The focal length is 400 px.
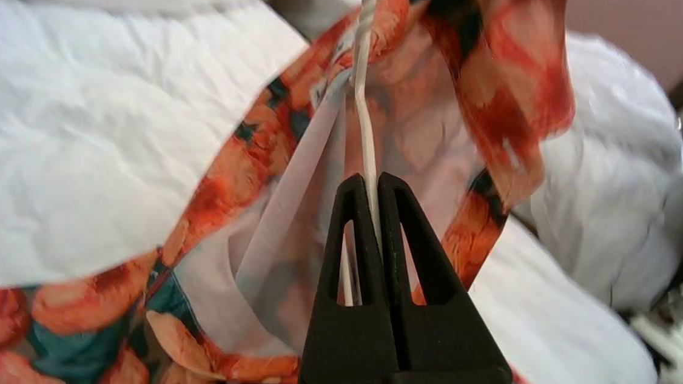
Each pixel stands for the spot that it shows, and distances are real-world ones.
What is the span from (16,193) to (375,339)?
1.484 feet

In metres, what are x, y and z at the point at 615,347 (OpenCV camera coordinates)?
(0.395, 0.225, 0.559)

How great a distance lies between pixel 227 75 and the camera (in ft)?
2.436

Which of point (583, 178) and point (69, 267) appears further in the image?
point (583, 178)

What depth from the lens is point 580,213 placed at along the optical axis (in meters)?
1.121

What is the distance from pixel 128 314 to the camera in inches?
12.71

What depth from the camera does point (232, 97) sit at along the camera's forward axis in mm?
683

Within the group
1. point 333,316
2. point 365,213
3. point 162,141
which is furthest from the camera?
point 162,141

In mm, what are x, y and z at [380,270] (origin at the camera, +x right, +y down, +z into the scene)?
(9, 18, 89)

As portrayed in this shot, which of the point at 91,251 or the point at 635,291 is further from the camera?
the point at 635,291

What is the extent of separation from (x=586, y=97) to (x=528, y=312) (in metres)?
1.034

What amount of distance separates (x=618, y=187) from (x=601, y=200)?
0.232ft

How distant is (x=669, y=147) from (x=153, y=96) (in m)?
1.494

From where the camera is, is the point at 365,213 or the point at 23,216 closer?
the point at 365,213

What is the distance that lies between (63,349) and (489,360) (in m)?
0.335

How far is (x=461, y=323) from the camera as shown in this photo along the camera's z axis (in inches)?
3.03

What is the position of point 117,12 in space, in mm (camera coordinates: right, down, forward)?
(-434, -348, 763)

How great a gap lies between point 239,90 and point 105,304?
478mm

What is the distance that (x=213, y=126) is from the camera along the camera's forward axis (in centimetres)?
58.9

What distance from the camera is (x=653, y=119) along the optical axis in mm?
1279

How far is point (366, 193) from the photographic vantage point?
11.3cm

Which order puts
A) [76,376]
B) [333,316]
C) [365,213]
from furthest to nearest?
1. [76,376]
2. [365,213]
3. [333,316]

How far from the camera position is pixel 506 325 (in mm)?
501
